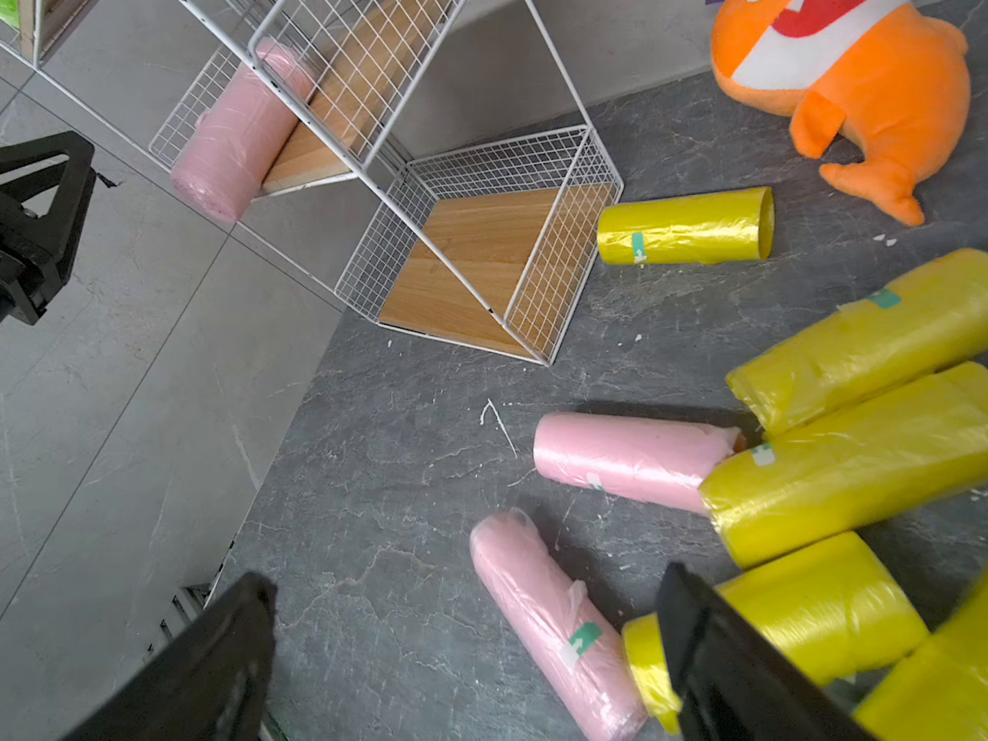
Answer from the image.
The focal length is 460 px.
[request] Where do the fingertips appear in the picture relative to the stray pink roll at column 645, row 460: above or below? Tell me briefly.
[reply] The fingertips appear below the stray pink roll at column 645, row 460 in the picture.
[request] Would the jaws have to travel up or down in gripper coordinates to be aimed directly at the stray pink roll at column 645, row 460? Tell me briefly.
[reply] You'd move down.
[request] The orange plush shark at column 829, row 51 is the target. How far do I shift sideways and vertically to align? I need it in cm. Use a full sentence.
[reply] Depth aside, aligning with the orange plush shark at column 829, row 51 needs a move of 24.4cm right and 10.4cm up.
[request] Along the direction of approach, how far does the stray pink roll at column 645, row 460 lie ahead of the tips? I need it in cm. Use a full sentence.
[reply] The axial distance from the jaws to the stray pink roll at column 645, row 460 is 17.3cm.
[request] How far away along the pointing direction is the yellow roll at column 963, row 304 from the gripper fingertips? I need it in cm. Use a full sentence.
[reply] Looking down the gripper's axis, the fingertips are behind the yellow roll at column 963, row 304 by 15.7cm.
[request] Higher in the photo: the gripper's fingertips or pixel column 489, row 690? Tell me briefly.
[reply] The gripper's fingertips are higher in the photo.
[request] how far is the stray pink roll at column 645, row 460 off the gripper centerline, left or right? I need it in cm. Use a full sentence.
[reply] In the left-right direction, the stray pink roll at column 645, row 460 is displaced from the claw by 10.9cm right.
